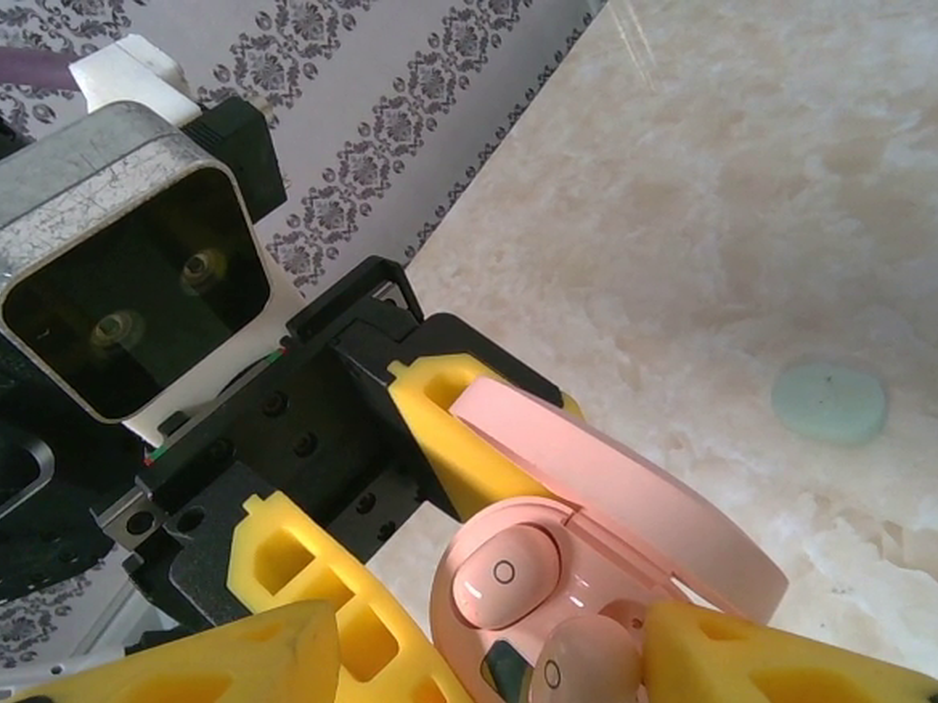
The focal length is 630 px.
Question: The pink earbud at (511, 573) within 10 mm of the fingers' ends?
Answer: no

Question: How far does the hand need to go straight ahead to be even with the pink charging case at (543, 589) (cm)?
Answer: 1.7

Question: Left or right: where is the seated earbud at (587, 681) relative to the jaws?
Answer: right

